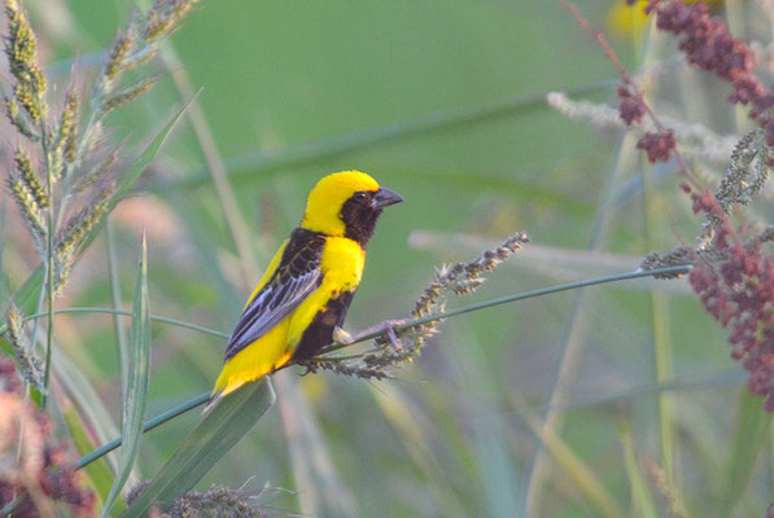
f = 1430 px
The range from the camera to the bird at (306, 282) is 54.3 centimetres.
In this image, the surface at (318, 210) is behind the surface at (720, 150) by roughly 9.7 centimetres.
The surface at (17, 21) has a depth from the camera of 40.4 centimetres.
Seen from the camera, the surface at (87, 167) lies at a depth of 43.2 centimetres.
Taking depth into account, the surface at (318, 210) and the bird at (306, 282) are 6.7 centimetres apart.
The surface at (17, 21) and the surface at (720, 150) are 24.6 centimetres apart.
